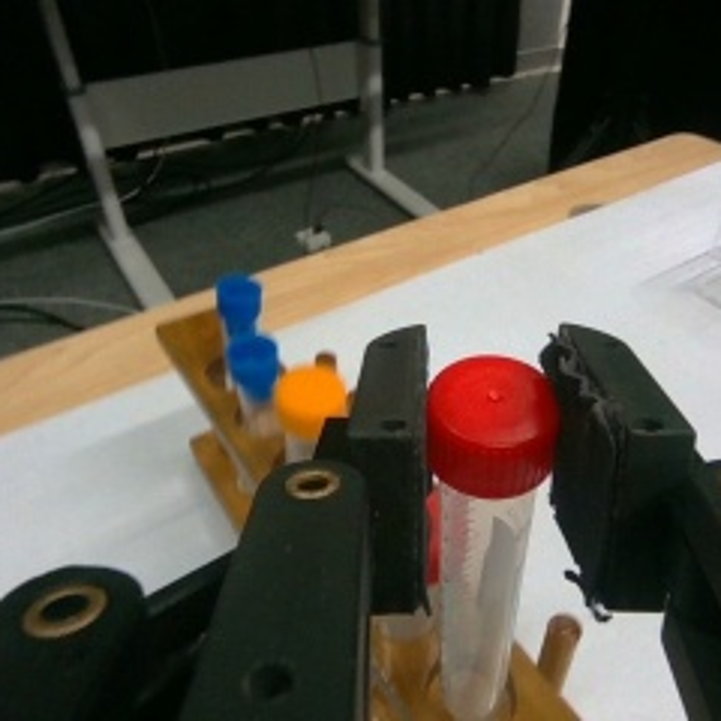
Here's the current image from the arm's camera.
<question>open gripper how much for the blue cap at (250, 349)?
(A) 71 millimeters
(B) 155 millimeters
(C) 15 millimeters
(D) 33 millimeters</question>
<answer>(C) 15 millimeters</answer>
